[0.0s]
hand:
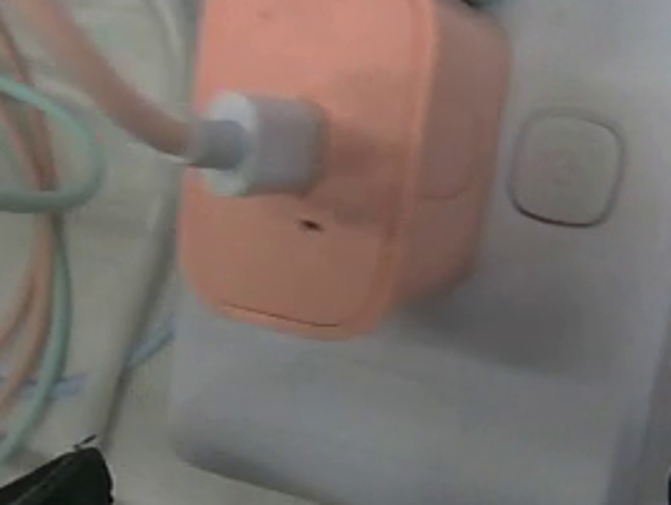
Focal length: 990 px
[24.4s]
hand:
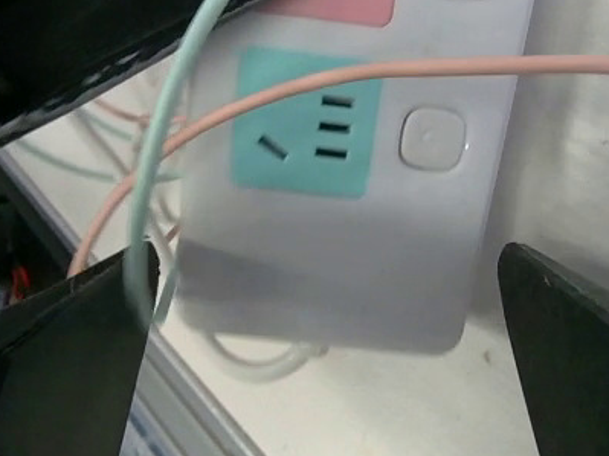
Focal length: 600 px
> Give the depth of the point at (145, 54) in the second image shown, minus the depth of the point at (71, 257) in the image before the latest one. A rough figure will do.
-4 inches
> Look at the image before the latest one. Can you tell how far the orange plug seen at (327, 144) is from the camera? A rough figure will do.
Approx. 4 inches
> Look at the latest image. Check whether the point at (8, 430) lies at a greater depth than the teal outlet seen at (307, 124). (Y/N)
N
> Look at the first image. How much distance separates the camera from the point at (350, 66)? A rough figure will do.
Approx. 4 inches
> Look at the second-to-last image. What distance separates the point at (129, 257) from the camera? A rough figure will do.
Approx. 8 inches
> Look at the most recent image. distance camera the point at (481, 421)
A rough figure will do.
Approx. 7 inches
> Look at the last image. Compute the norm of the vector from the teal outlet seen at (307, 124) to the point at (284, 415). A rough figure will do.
Approx. 6 inches
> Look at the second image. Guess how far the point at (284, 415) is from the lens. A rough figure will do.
Approx. 10 inches
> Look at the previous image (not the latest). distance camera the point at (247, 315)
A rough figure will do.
Approx. 5 inches
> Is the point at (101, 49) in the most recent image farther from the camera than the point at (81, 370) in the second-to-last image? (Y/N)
N
